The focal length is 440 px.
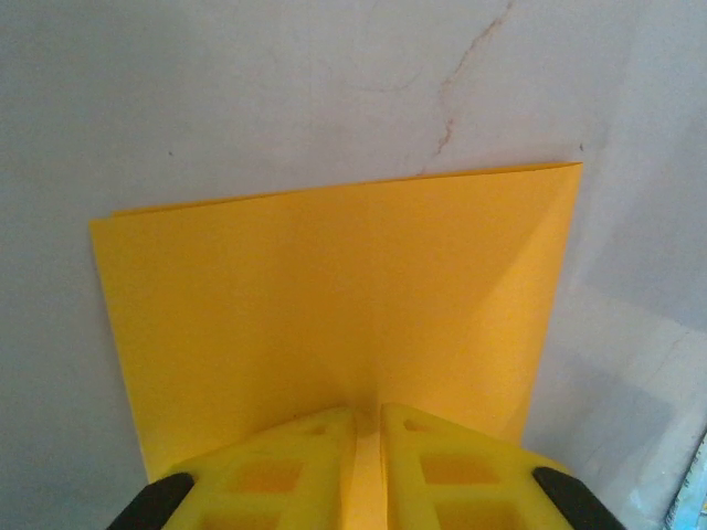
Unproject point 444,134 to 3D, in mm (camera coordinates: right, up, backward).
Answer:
(17, 24, -80)

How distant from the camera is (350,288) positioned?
8.0cm

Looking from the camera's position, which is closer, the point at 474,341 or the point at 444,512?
the point at 444,512

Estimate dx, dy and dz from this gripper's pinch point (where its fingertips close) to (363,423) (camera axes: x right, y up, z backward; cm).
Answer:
(0.1, 0.0, -0.1)

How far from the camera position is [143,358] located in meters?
0.064

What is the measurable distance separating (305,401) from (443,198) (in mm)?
48

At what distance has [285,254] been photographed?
7.1cm

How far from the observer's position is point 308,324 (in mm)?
78

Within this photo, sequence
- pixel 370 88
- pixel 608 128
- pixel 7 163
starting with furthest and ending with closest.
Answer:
pixel 608 128 → pixel 370 88 → pixel 7 163

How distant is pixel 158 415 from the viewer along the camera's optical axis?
6.9 centimetres

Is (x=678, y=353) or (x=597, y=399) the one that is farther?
(x=678, y=353)

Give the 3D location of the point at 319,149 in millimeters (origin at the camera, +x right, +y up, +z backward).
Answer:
(-5, 18, -68)

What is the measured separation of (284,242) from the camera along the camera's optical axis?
7.0 cm

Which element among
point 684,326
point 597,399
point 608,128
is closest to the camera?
point 608,128

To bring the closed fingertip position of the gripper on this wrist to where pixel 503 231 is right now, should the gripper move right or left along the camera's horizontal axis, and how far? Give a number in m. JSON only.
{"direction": "right", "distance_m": 0.032}

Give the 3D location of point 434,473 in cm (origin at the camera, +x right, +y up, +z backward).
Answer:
(1.3, -3.4, -7.1)

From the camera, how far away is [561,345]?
0.129 meters

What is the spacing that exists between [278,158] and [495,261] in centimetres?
5.8

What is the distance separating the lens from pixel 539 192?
0.099 m

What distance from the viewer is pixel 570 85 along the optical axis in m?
0.093

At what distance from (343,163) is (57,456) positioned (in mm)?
61

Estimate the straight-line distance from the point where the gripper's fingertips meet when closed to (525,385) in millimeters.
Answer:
58

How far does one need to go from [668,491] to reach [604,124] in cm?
25.9

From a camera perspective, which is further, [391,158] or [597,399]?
[597,399]

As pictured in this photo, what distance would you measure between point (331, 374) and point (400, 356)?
1.7 cm

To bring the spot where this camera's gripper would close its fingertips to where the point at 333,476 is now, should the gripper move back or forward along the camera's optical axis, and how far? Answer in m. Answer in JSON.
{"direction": "back", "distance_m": 0.028}

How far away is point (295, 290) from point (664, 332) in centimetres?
16.4
